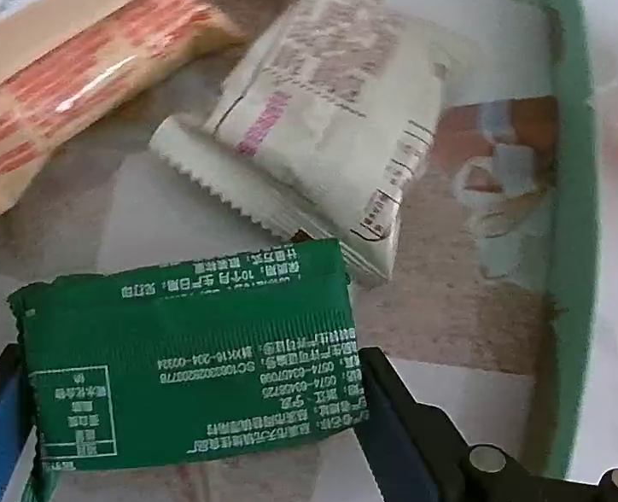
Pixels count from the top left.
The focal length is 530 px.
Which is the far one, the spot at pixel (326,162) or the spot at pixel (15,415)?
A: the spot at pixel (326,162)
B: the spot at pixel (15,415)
A
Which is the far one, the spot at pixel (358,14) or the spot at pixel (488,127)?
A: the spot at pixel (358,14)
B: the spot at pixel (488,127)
B
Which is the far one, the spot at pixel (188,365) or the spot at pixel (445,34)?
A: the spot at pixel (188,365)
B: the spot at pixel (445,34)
B
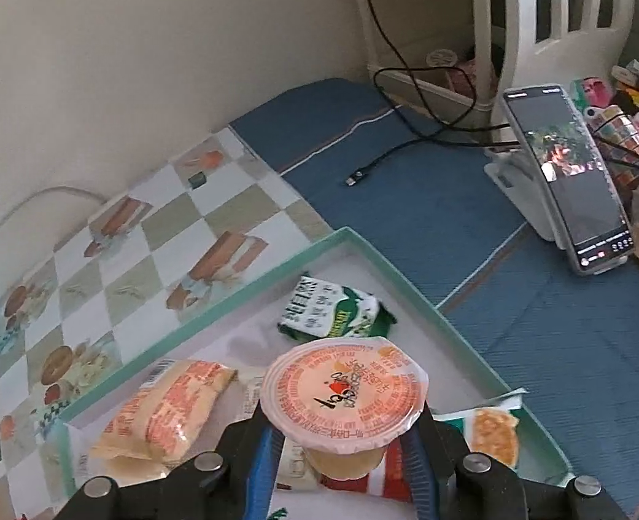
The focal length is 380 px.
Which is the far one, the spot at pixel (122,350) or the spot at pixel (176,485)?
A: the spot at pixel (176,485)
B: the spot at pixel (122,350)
B
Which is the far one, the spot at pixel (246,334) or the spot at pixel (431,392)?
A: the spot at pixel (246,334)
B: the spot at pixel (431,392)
A
